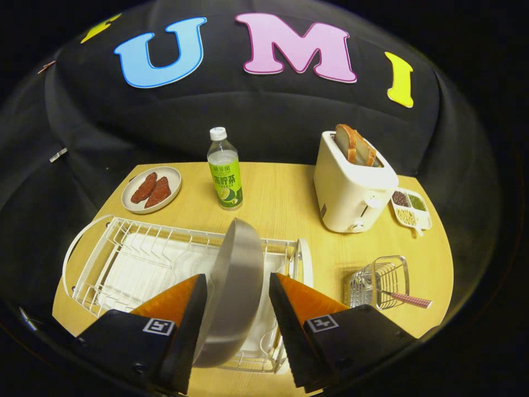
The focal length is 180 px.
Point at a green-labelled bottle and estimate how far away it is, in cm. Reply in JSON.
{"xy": [224, 171], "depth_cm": 33.7}
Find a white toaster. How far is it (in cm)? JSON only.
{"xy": [352, 187], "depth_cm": 25.3}
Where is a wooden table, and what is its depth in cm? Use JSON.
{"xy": [289, 193], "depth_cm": 46.2}
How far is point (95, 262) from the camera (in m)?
0.325
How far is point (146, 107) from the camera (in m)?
0.458
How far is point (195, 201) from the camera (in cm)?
46.8
